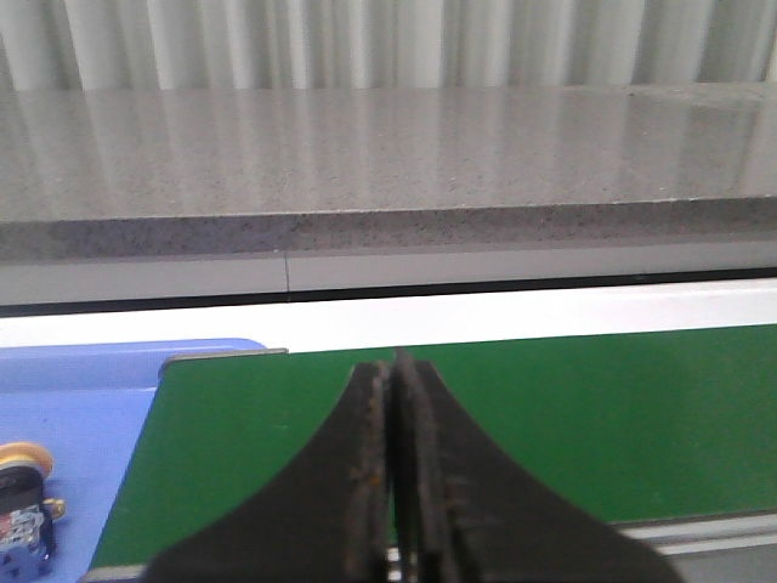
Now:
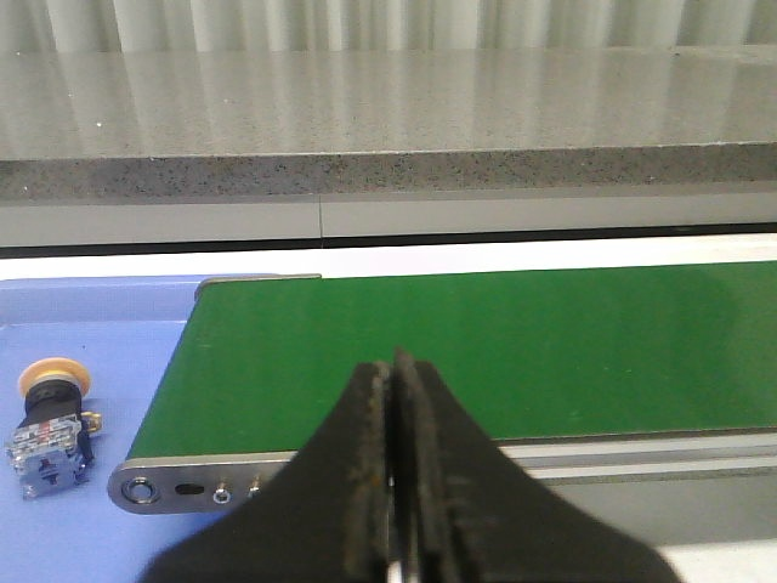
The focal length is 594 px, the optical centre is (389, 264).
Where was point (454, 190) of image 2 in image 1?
[419, 245]
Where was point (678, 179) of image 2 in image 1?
[632, 232]
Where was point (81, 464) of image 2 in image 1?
[44, 556]
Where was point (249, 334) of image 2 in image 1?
[214, 421]
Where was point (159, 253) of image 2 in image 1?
[122, 311]
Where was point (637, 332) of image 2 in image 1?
[595, 409]
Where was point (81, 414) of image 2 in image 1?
[44, 503]
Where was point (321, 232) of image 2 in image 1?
[286, 286]
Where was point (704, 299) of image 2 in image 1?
[657, 370]
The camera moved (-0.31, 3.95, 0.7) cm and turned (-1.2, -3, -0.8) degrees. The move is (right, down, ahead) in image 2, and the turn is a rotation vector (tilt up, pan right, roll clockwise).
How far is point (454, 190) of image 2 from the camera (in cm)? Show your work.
Same point in image 1: (419, 245)
Lens distortion: small
Without the rotation = (419, 245) rotated by (1.2, 3, 0.8) degrees = (451, 233)
Parallax in y = 233 - 190 = 43 px
Pixels from centre = 233 - 264 = -31 px
Depth = (focal length * move down - pixels from centre * move ahead) / parallax = (594 * 3.95 - (-31) * 0.7) / 43 = (2346.3 - (-21.7)) / 43 = 2368 / 43 = 55.1 cm
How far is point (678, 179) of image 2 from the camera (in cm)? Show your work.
Same point in image 1: (632, 232)
Lens distortion: small
Without the rotation = (632, 232) rotated by (1.2, 3, 0.8) degrees = (670, 222)
Parallax in y = 222 - 179 = 43 px
Pixels from centre = 222 - 264 = -42 px
Depth = (focal length * move down - pixels from centre * move ahead) / parallax = (594 * 3.95 - (-42) * 0.7) / 43 = (2346.3 - (-29.4)) / 43 = 2375.7 / 43 = 55.2 cm
